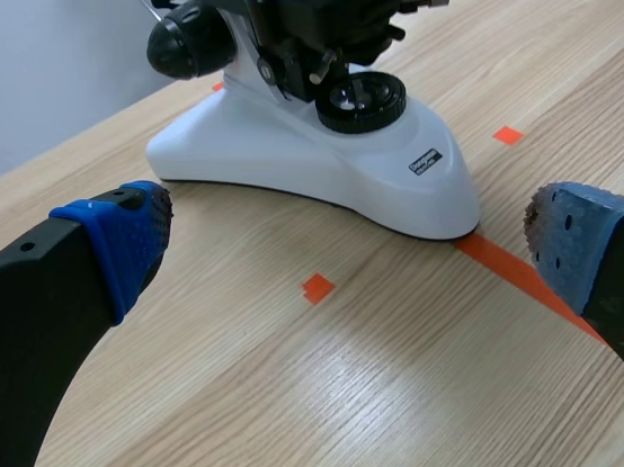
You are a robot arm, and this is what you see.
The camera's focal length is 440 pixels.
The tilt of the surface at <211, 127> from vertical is 73 degrees.
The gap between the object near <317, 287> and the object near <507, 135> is 20 cm.
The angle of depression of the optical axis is 48 degrees.
